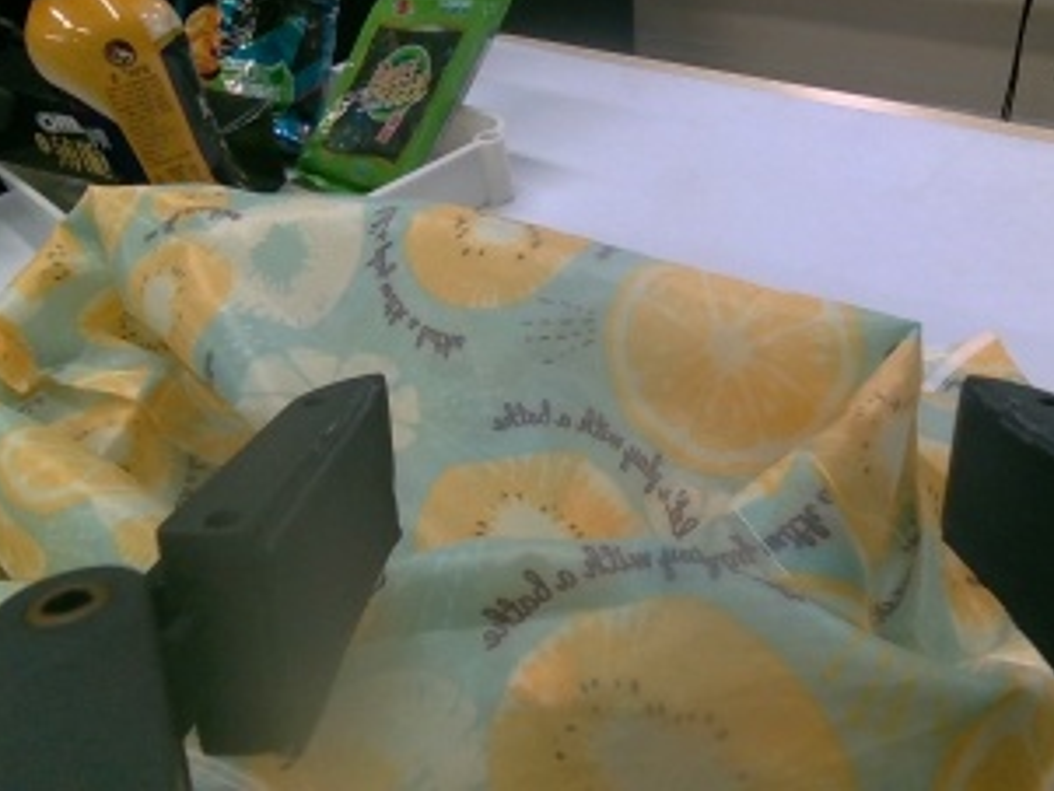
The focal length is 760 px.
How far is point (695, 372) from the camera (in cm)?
16.7
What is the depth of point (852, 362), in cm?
15.4
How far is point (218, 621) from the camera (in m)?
0.065
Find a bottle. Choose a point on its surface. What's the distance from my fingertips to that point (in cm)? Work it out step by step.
Where the fingertips would meet: at (661, 414), depth ≈ 11.2 cm
Bottle: at (103, 29), depth ≈ 30.9 cm
Ahead = object depth − fingertip depth = 30.9 − 11.2 = 19.7 cm
Right of the fingertips ≈ -21.3 cm
Down from the fingertips ≈ -14.6 cm
Total distance = √(ahead² + right² + down²) = √(19.7² + (-21.3)² + (-14.6)²) = 32.5 cm
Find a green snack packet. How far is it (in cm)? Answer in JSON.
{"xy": [397, 89], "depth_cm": 44.6}
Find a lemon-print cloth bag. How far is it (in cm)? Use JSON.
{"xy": [681, 610], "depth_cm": 10.7}
